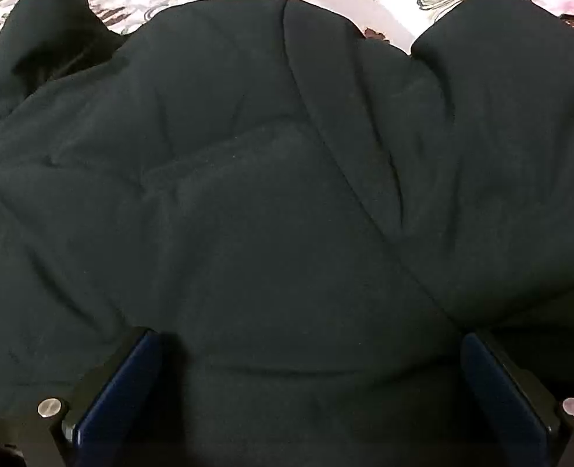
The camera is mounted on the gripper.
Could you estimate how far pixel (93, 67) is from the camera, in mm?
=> Somewhere near 158 mm.
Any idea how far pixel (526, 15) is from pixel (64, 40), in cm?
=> 26.0 cm or so.
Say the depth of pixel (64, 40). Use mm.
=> Looks like 165 mm.
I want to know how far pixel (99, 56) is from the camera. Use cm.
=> Approximately 17.6 cm.
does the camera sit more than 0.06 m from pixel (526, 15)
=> yes
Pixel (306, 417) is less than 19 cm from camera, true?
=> yes
